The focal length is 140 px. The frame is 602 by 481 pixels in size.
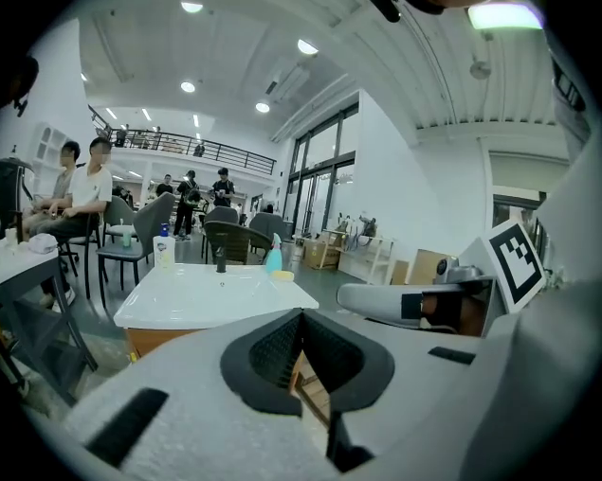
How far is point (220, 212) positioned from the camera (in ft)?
5.336

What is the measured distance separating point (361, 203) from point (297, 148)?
4344 mm

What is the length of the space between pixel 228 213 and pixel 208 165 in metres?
4.688

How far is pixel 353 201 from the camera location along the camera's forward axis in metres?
2.779

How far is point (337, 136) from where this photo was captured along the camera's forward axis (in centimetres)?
352.7

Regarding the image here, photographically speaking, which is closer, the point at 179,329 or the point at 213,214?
the point at 179,329

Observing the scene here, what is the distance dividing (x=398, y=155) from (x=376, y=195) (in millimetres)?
820

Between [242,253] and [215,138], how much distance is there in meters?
6.574

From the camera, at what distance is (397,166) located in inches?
79.09

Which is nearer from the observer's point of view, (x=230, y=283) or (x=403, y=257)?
(x=230, y=283)

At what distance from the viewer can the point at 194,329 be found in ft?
0.927

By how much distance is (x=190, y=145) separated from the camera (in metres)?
4.162

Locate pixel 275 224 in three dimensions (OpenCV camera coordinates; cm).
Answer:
(-29.3, -18.0, 161.3)

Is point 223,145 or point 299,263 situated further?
point 223,145

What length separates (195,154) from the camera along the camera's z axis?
4408mm

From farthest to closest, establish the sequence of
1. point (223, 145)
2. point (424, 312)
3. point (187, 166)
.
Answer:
point (223, 145) → point (187, 166) → point (424, 312)

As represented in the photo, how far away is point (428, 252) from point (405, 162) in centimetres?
150.0

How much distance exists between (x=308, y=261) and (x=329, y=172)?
2.702 m

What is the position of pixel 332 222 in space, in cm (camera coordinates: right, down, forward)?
(55.5, -32.9, 248.9)

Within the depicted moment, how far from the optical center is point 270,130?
5.546 m

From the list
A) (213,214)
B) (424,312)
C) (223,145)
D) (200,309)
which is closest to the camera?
(424,312)

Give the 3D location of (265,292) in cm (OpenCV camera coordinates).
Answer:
(-13.5, 20.0, 52.8)

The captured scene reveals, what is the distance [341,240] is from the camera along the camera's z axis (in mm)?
2655
